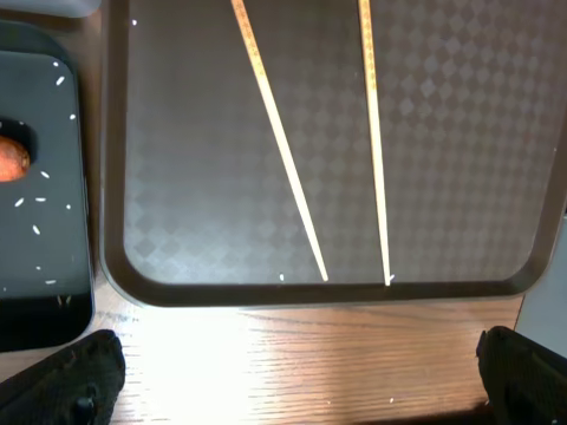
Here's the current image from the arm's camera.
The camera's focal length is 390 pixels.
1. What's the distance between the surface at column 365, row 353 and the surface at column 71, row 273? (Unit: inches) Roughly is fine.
approximately 10 inches
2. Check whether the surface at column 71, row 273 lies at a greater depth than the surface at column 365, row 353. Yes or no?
no
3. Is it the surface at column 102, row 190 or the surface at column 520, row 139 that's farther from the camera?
the surface at column 520, row 139
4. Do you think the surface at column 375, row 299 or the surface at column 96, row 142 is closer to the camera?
the surface at column 96, row 142
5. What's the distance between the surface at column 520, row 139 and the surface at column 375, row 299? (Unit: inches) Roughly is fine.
approximately 8 inches
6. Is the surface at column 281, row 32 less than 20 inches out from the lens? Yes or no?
yes
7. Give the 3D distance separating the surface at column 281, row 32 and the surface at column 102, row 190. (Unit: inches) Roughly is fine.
approximately 6 inches
